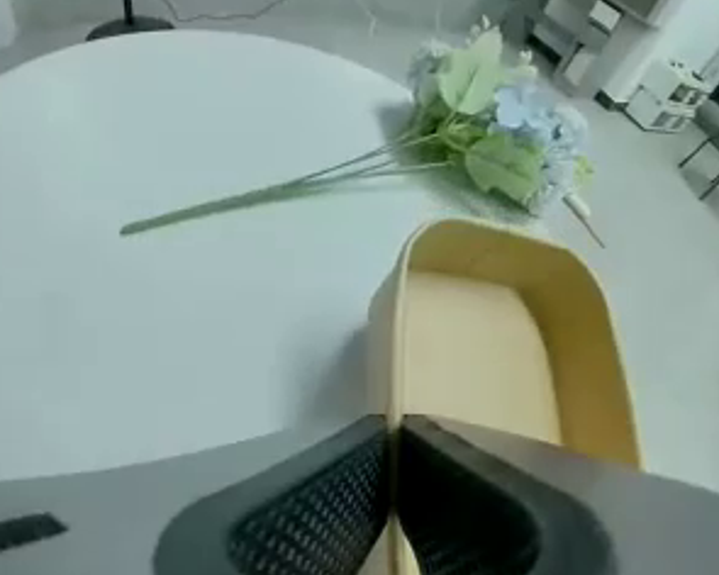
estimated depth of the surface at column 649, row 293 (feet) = 4.5
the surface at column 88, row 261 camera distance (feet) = 0.9
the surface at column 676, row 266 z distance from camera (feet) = 5.0
